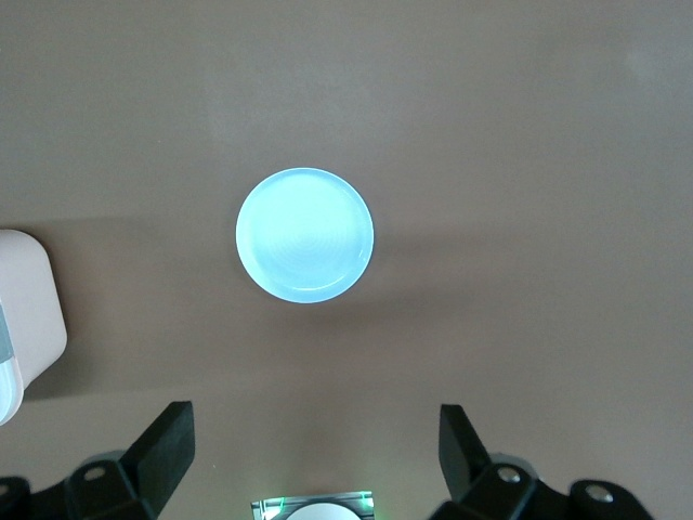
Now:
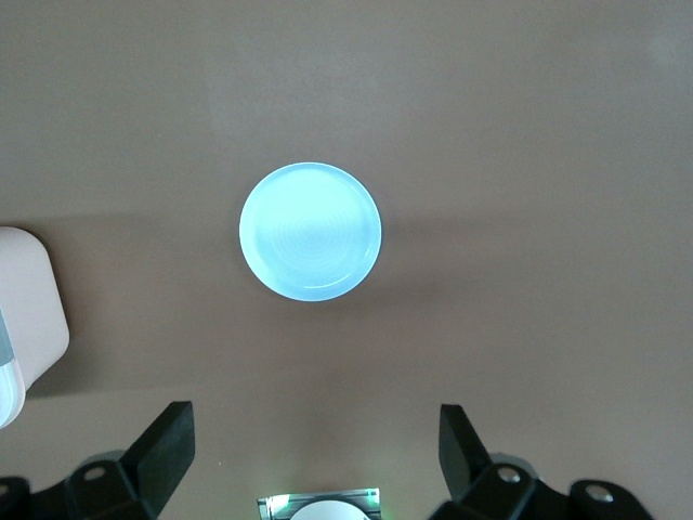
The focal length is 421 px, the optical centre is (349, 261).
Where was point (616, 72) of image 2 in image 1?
[597, 82]
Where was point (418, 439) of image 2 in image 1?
[411, 441]
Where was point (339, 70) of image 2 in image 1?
[333, 80]
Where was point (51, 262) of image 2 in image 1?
[51, 264]
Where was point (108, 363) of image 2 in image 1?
[105, 365]
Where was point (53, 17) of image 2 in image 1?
[59, 29]
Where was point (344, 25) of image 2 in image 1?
[338, 37]
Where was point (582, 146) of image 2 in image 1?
[566, 153]
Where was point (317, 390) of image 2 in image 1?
[312, 392]
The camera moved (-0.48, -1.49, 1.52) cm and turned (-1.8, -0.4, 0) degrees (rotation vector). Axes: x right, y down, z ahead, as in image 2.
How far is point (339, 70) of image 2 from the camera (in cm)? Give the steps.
In image 1: (333, 80)
Lens distortion: small
Without the rotation = (333, 80) rotated by (1.8, 0.4, 0) degrees = (336, 64)
Parallax in y = 64 − 70 = -6 px, too small to triangulate
Depth ≈ 51.2 cm
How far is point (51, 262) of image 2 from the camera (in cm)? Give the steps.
In image 1: (51, 264)
Lens distortion: small
Without the rotation = (51, 264) rotated by (1.8, 0.4, 0) degrees = (55, 251)
Parallax in y = 251 − 262 = -11 px
Pixels from centre = 251 − 261 = -10 px
Depth = (focal length × move down − pixels from centre × move ahead) / parallax = (421 × (-1.49) − (-10) × 1.52) / (-11) = (-627.29 − (-15.2)) / (-11) = -612.09 / (-11) = 55.6 cm
